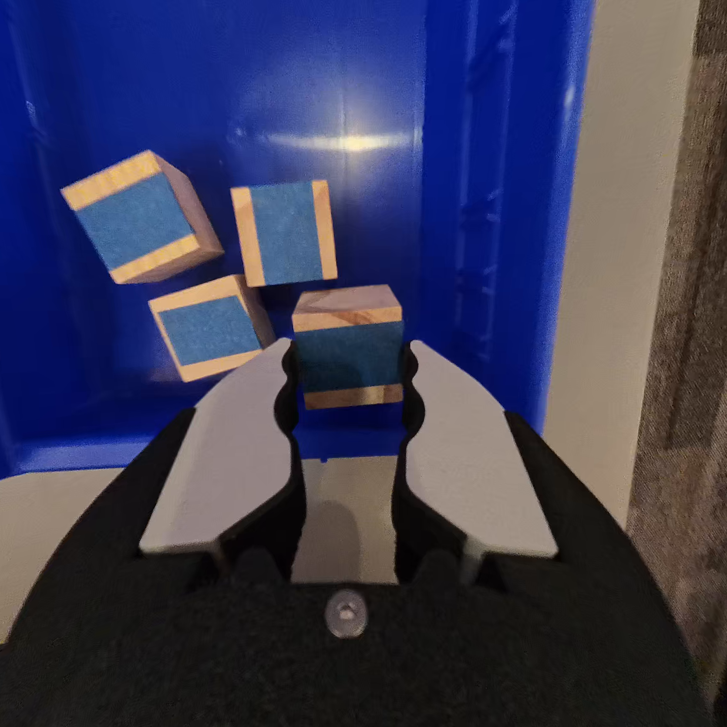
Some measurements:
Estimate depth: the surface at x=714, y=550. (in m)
1.205m

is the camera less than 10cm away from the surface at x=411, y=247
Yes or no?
no

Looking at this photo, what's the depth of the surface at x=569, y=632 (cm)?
5.1cm

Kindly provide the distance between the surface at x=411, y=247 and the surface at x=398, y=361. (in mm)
85mm

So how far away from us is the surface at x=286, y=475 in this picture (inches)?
2.9in

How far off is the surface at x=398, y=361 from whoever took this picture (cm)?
13.1cm

